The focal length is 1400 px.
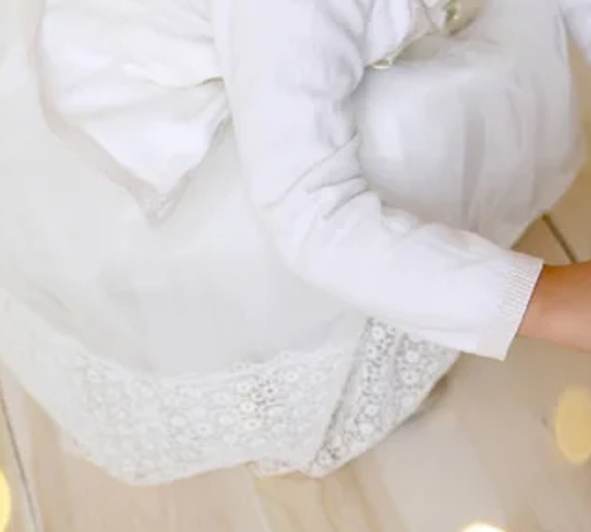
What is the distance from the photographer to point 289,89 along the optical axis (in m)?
0.84

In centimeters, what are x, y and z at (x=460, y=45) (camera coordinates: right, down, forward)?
(12, -16, 103)

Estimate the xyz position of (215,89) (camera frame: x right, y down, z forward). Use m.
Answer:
(-0.05, -0.12, 0.96)

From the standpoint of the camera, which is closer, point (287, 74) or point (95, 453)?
point (287, 74)

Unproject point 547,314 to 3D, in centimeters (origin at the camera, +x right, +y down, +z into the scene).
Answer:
(15, 3, 84)

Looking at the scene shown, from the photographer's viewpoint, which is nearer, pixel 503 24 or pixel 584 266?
pixel 584 266

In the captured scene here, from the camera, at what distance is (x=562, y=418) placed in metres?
1.10

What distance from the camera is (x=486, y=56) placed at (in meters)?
1.02

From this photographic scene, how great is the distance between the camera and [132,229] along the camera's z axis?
97 centimetres

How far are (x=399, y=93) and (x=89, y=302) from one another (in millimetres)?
263

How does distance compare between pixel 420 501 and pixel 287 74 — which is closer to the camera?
pixel 287 74

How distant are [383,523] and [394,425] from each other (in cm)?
8

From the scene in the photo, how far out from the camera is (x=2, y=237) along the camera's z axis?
3.39ft

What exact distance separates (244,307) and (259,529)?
0.18 metres

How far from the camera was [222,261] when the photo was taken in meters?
0.96

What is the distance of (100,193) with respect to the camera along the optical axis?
985 millimetres

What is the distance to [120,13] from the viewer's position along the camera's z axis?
970 millimetres

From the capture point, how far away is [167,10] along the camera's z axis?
0.95m

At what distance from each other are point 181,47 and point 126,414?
28cm

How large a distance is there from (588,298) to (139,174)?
32cm

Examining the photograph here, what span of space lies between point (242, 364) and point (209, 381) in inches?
1.1
